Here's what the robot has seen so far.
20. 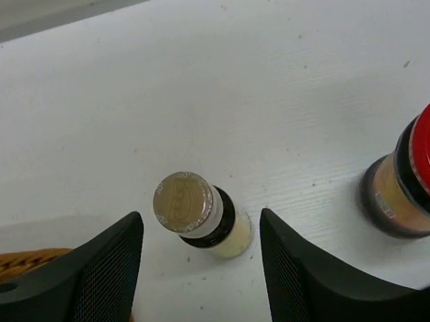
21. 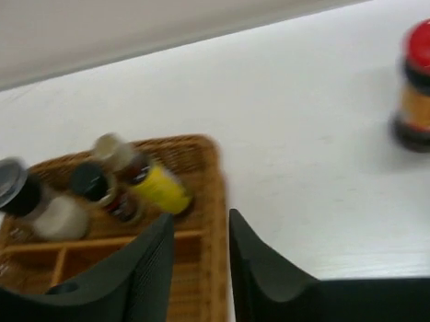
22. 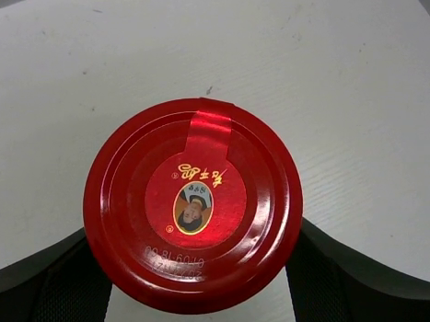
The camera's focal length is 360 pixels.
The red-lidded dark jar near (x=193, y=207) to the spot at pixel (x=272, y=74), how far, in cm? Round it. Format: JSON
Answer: {"estimate_cm": 19}
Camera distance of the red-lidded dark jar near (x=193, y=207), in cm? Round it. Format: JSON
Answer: {"estimate_cm": 11}
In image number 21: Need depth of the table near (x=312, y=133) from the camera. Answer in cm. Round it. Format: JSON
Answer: {"estimate_cm": 46}
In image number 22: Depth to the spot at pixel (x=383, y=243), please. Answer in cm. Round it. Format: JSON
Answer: {"estimate_cm": 23}
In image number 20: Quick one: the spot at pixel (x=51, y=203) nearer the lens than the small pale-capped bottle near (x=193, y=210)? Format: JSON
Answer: {"estimate": false}
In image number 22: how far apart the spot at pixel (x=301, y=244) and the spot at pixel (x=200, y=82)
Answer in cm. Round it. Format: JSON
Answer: {"estimate_cm": 18}
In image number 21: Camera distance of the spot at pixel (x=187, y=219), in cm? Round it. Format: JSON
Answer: {"estimate_cm": 44}
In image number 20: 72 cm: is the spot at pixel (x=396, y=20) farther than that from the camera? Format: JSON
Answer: {"estimate": false}
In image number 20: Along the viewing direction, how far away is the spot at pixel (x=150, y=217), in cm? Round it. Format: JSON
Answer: {"estimate_cm": 32}
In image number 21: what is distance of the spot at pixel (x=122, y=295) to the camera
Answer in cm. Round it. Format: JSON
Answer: {"estimate_cm": 7}
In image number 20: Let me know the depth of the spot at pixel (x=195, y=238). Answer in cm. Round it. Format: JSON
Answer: {"estimate_cm": 20}
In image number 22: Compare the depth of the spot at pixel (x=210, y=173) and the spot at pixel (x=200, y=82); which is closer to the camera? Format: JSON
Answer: {"estimate": "spot at pixel (x=210, y=173)"}
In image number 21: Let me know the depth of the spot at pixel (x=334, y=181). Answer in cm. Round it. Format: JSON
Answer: {"estimate_cm": 42}
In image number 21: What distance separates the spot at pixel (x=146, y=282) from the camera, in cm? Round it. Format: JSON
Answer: {"estimate_cm": 9}
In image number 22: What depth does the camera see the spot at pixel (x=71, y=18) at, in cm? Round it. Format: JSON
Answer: {"estimate_cm": 29}
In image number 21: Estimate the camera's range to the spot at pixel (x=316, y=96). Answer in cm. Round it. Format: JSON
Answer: {"estimate_cm": 49}
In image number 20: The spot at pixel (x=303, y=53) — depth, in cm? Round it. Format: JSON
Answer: {"estimate_cm": 34}
